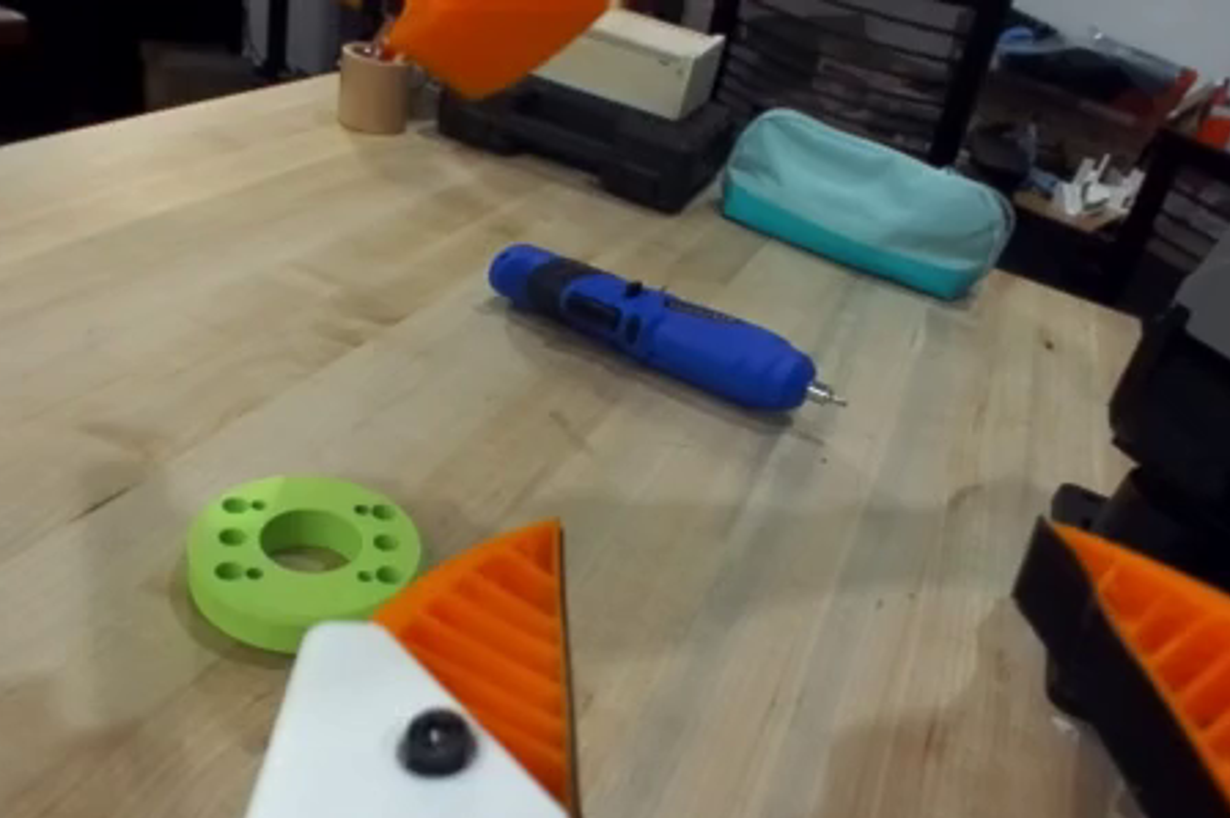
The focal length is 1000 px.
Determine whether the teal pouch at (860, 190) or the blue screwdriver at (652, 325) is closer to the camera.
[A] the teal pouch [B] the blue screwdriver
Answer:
B
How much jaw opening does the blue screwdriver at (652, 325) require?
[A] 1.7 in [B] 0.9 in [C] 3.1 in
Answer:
A
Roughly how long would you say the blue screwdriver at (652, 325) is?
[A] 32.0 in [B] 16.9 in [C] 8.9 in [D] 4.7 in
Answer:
C
